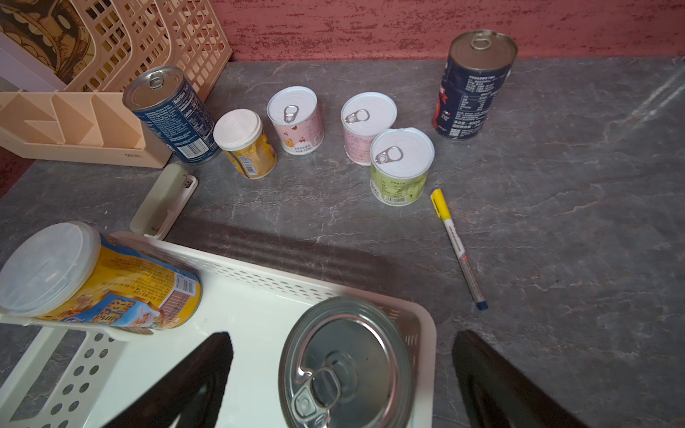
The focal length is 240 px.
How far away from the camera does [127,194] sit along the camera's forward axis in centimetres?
39.6

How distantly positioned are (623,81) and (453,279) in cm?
41.9

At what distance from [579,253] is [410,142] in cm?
22.3

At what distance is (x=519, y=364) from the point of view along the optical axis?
9.15 inches

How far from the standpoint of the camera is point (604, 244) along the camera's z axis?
10.67 inches

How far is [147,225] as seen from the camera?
0.32m

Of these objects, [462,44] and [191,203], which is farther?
[191,203]

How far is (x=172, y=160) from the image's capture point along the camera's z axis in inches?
16.48

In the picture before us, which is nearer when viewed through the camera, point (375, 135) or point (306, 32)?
point (375, 135)

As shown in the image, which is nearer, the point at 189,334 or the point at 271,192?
the point at 189,334

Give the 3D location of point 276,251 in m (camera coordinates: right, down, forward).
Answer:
(-0.081, 0.052, 0.317)

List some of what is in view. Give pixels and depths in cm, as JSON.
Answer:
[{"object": "yellow-capped pen", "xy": [457, 246], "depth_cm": 28.1}, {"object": "metal-topped can", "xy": [348, 365], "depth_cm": 15.6}]

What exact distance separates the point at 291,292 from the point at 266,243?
0.09m

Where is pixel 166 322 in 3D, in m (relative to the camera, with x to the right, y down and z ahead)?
(-0.188, 0.116, 0.263)

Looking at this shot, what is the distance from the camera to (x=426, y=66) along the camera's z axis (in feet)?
1.47

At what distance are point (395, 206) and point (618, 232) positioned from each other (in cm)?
25.2

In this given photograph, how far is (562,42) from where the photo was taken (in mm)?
423

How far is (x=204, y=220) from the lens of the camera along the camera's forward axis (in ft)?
1.16
